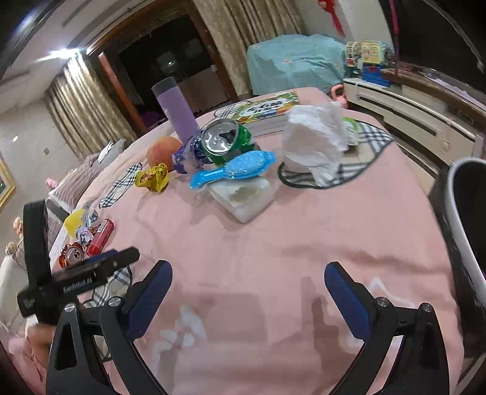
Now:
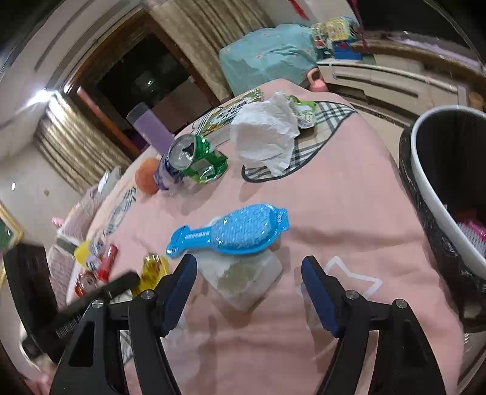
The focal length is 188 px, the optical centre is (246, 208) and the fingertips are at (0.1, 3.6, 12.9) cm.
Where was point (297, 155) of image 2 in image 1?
[341, 170]
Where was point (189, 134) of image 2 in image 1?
[229, 120]
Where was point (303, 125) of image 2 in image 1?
[349, 141]
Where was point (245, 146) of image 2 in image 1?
[294, 148]
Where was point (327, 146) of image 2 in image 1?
[371, 168]
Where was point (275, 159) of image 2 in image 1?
[320, 169]
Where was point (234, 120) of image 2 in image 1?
[289, 118]
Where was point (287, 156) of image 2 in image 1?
[332, 168]
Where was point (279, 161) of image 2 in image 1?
[324, 171]
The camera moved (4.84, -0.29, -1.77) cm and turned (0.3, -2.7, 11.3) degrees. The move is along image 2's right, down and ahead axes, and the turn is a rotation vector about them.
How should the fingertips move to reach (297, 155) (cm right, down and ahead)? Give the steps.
Match in image 1: (341, 170)
Lens distortion: too large to triangulate
Depth by eye ≈ 21.5 cm
Right of the camera ≈ 6.2 cm
Down from the camera ≈ -6.4 cm
Offset = (right, down, depth) - fingertips = (6.2, -6.4, 21.5) - (0.1, 3.6, 12.9) = (6.1, -10.0, 8.6) cm
Between the fingers? no
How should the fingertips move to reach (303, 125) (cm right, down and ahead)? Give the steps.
Match in image 1: (349, 141)
Lens distortion: too large to triangulate
Depth by eye ≈ 22.2 cm
Right of the camera ≈ 7.5 cm
Down from the camera ≈ -10.9 cm
Offset = (right, down, depth) - fingertips = (7.5, -10.9, 22.2) - (0.1, 3.6, 12.9) = (7.4, -14.5, 9.3) cm
Between the fingers? no
